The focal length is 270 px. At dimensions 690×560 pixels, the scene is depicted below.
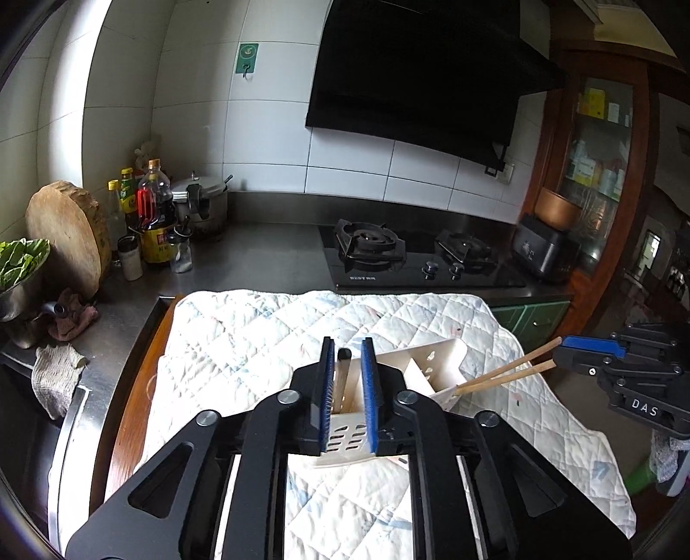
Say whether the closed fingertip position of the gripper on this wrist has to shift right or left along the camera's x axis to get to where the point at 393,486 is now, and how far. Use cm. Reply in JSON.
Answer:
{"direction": "right", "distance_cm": 5.6}

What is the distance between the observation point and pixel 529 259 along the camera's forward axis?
950 millimetres

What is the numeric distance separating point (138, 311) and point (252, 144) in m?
0.70

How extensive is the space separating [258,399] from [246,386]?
1.20 inches

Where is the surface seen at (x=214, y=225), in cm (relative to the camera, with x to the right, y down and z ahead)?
(-43.9, -17.4, 78.3)

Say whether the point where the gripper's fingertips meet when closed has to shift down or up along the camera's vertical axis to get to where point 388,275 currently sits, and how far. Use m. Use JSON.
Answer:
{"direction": "up", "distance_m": 0.044}

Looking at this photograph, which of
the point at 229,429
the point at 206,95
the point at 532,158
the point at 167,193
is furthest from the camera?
the point at 532,158

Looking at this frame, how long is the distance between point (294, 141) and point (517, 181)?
1126 mm

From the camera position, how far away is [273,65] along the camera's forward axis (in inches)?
27.47

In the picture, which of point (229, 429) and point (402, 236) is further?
point (402, 236)

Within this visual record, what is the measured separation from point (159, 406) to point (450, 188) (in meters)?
1.25

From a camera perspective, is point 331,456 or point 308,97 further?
point 308,97

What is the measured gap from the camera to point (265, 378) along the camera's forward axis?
0.37 m

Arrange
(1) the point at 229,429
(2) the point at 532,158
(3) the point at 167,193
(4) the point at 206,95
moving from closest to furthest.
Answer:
(1) the point at 229,429 < (3) the point at 167,193 < (4) the point at 206,95 < (2) the point at 532,158

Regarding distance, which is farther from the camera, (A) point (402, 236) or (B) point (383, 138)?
(A) point (402, 236)

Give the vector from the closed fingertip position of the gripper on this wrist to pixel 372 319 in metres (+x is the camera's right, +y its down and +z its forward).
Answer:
(0.050, 0.048, 0.405)

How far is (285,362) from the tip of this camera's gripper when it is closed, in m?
0.31

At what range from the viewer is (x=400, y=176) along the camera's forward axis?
1.03m

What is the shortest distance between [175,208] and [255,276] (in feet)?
1.00

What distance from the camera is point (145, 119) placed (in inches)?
24.56

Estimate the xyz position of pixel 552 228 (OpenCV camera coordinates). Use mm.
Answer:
(853, -209, 857)

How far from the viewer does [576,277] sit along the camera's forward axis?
0.91 meters

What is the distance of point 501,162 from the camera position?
1.00 m

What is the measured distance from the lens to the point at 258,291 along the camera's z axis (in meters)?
0.55

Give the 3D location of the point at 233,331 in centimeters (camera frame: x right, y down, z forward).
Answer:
(-20.6, 9.6, 44.4)

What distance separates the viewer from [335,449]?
0.24 m

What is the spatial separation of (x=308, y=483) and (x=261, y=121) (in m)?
1.02
